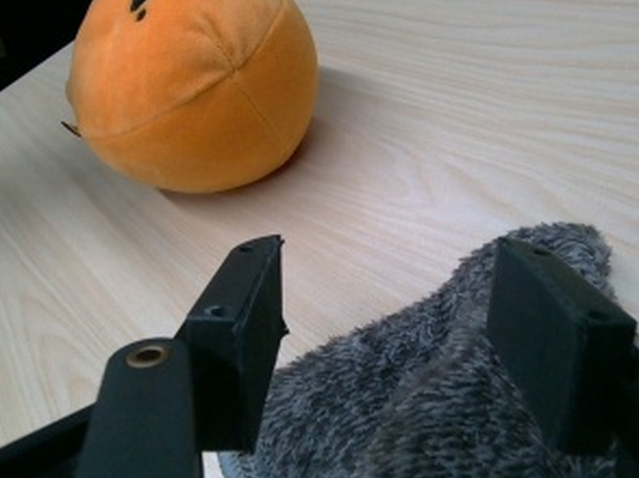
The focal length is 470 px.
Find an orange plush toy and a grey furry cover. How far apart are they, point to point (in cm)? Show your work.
Orange plush toy: at (196, 68), depth ~ 19.9 cm
Grey furry cover: at (396, 418), depth ~ 11.2 cm
Gap in the image plane ~ 13.6 cm
Depth gap = 19.9 - 11.2 = 8.7 cm
Distance = sqrt(gap in the image plane**2 + depth gap**2) = sqrt(13.6**2 + 8.7**2) = 16.1 cm
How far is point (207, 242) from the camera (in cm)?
24.9
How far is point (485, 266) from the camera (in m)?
0.158
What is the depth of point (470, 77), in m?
0.263
